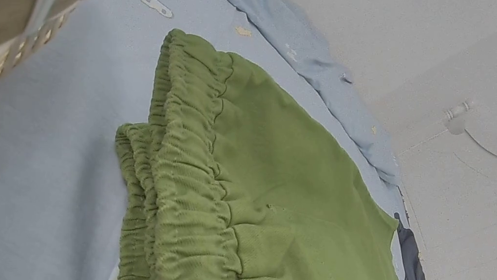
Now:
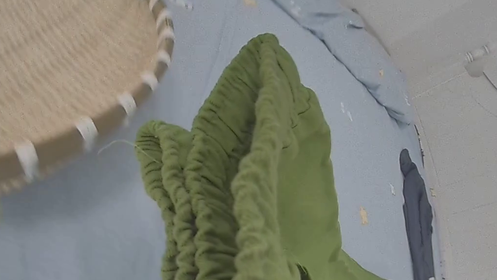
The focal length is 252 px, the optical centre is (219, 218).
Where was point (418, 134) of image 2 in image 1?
[402, 196]
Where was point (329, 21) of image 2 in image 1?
[324, 70]
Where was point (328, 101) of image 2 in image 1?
hidden
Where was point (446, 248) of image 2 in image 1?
out of view
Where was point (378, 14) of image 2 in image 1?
[357, 74]
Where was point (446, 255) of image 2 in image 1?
out of view
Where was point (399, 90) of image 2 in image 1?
[388, 150]
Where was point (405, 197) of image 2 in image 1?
[404, 269]
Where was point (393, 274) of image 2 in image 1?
out of view
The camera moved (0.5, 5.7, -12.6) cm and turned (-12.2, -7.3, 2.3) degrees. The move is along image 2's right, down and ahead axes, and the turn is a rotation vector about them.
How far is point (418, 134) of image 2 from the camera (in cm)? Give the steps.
Match in image 1: (402, 196)
Lens distortion: too large to triangulate
Estimated depth ≈ 95.8 cm
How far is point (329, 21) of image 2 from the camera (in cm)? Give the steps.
Match in image 1: (324, 70)
Lens distortion: too large to triangulate
Estimated depth ≈ 52.4 cm
